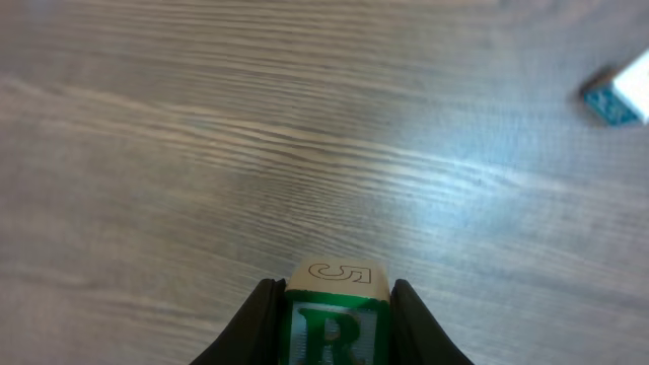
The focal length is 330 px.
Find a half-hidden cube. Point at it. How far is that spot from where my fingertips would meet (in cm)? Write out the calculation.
Where the fingertips would meet: pixel (322, 299), depth ≈ 9.5 cm
Half-hidden cube: pixel (337, 315), depth ≈ 8.5 cm
Ahead = object depth - fingertip depth = 8.5 - 9.5 = -1.0 cm
Right of the fingertips ≈ 0.4 cm
Down from the fingertips ≈ 0.1 cm
Straight-line distance = √(ahead² + right² + down²) = √((-1.0)² + 0.4² + 0.1²) = 1.1 cm
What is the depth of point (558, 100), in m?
0.227
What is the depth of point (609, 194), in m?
0.222
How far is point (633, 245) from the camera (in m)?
0.220
